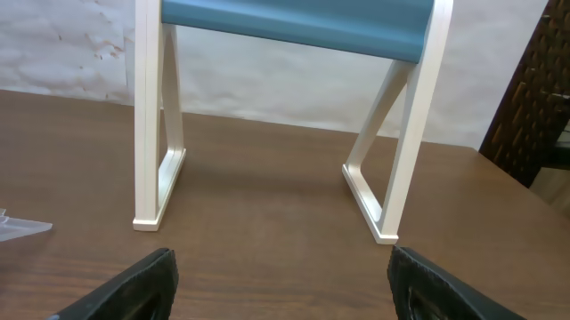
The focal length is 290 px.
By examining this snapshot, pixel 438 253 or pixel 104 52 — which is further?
pixel 104 52

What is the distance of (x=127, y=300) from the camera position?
7.8 centimetres

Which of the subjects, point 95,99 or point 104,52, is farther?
point 95,99

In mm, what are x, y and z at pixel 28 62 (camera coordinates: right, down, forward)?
(-479, -187, 544)

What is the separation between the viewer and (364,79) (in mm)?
618

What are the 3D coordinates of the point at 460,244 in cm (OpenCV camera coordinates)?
(23.7, 11.1, 38.9)

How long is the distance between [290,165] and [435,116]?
40.6 centimetres

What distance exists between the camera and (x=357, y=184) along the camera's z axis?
44.8cm

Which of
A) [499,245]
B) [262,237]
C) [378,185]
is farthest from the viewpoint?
[378,185]

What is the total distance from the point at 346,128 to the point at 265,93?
0.653 ft

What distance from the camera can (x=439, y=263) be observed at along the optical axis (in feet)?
1.159

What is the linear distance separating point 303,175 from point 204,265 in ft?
0.747

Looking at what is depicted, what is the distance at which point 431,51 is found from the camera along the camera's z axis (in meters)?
0.299

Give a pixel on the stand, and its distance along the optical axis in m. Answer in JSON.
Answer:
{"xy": [285, 26], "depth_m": 0.280}

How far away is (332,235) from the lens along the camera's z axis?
36.7 centimetres

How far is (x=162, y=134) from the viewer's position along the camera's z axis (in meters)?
0.509

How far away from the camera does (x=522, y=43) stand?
2.035 feet

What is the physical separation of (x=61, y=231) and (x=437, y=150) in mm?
692
